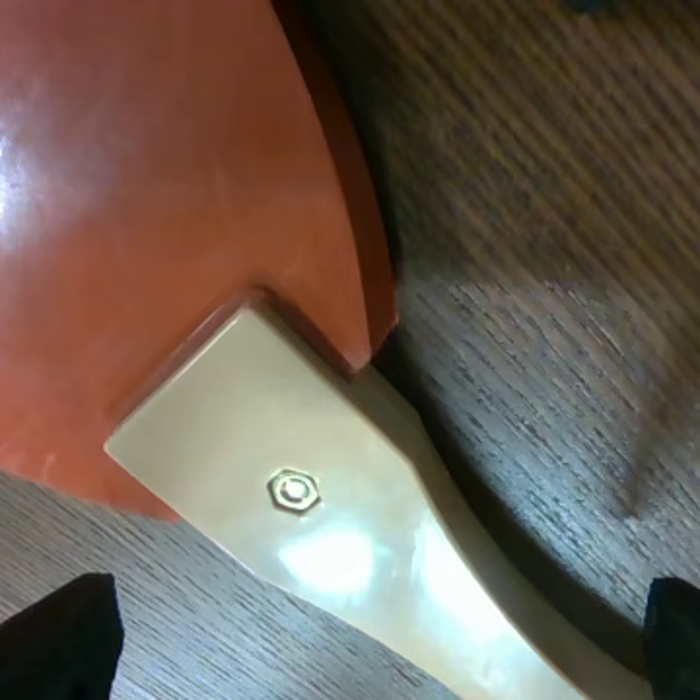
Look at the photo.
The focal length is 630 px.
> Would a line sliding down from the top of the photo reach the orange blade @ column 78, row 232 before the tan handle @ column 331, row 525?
yes
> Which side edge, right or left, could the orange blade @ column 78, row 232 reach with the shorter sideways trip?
left
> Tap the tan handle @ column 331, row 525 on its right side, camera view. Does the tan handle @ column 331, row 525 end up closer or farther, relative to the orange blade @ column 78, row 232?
closer
